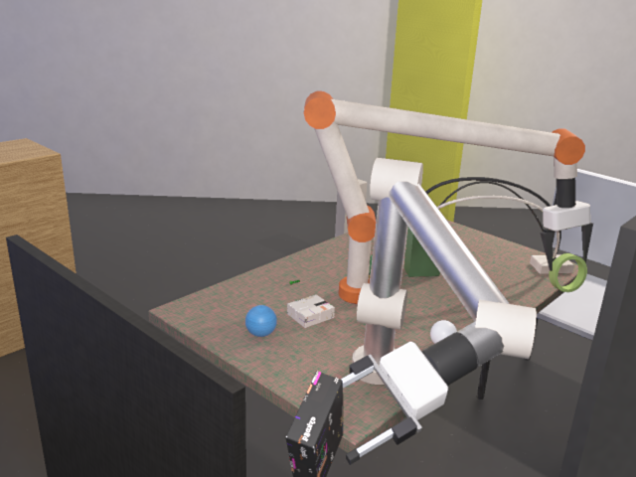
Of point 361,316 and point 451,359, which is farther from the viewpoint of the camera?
point 361,316

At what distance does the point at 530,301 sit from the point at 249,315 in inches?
27.38

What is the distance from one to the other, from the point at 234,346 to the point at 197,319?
0.453 ft

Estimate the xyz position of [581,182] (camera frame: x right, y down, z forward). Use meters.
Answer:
(0.971, -0.207, 2.289)

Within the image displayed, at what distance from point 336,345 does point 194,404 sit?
523mm

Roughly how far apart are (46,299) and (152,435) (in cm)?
32.6

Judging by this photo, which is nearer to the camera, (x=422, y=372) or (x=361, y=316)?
(x=422, y=372)

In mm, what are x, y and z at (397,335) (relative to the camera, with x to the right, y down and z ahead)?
(173, 212, 1380)

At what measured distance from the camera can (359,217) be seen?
4.647 feet

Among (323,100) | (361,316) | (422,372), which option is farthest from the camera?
(323,100)

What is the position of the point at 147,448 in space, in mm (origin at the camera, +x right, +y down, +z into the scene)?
(-263, 325, 998)

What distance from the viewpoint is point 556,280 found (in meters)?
1.491

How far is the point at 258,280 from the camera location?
159.4 centimetres

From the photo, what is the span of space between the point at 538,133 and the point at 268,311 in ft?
2.341

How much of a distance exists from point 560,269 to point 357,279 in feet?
1.952

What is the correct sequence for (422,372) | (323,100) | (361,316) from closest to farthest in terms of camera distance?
(422,372), (361,316), (323,100)

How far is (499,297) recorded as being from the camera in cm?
93.6

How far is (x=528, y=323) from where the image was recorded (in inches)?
35.08

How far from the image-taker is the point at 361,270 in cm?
148.2

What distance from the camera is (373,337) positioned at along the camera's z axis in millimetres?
1198

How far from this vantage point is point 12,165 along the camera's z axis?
7.775 ft

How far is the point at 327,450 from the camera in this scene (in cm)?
83.8
